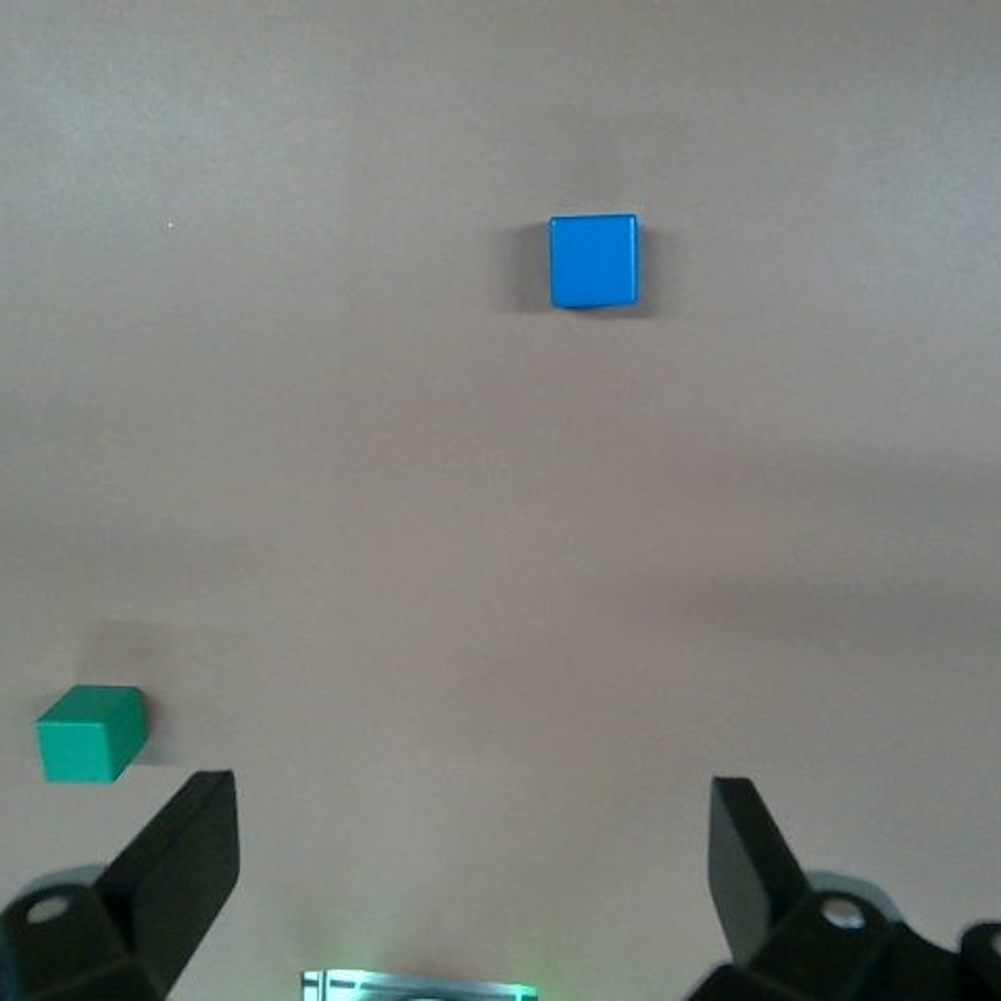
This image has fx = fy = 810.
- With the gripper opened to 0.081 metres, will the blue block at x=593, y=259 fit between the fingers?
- Yes.
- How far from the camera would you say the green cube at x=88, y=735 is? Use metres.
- 0.549 metres.
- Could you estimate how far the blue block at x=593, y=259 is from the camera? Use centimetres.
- 45.4 centimetres.
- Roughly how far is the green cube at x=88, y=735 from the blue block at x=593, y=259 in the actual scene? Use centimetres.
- 46.0 centimetres.
